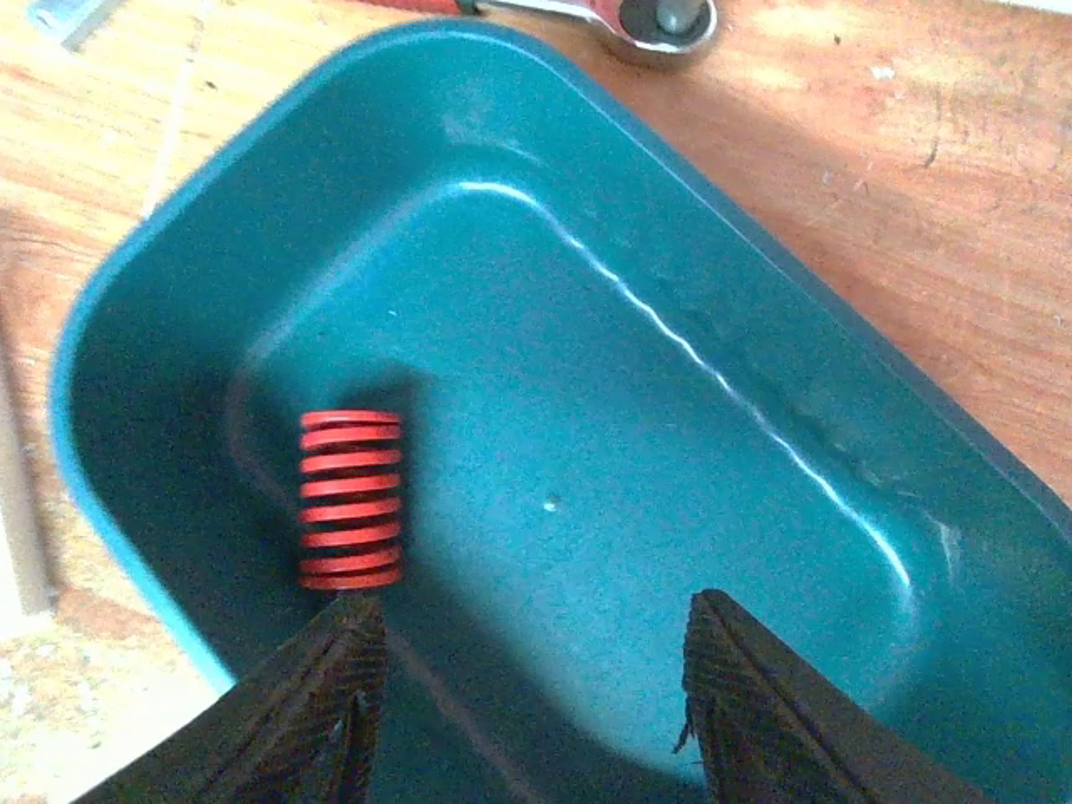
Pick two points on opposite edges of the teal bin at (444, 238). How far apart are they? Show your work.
Physical size ~ 16.3 cm
Edge pixels: (377, 762), (816, 278)
Size in the image = sqrt((816 - 377)**2 + (762 - 278)**2) = 653 px
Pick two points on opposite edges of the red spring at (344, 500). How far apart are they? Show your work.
Physical size ~ 2.8 cm
Edge pixels: (304, 500), (399, 500)
Size in the image = 399 - 304 = 95 px
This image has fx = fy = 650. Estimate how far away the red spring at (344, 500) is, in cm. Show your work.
Distance from the camera = focal length * physical size / size in the image = 650 * 2.8 / 95 = 19.2 cm
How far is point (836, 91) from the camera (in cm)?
22.4
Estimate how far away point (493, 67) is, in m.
0.17
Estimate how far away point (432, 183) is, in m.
0.22
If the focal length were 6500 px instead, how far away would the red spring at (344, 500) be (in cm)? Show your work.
Distance from the camera = focal length * physical size / size in the image = 6500 * 2.8 / 95 = 191.6 cm
